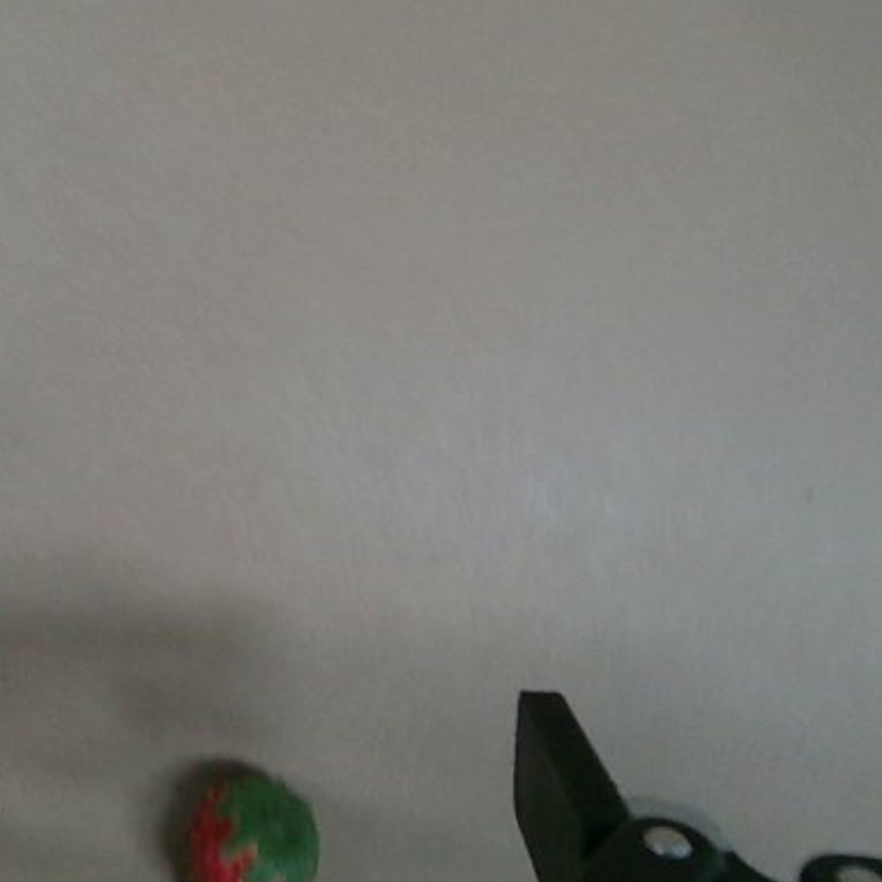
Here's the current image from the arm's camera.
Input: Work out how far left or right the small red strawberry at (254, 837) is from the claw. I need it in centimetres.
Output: left: 0.3 centimeters
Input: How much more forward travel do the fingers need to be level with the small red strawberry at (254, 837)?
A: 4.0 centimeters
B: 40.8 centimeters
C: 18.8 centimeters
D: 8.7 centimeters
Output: A
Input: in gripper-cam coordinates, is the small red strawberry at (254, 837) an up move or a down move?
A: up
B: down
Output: B
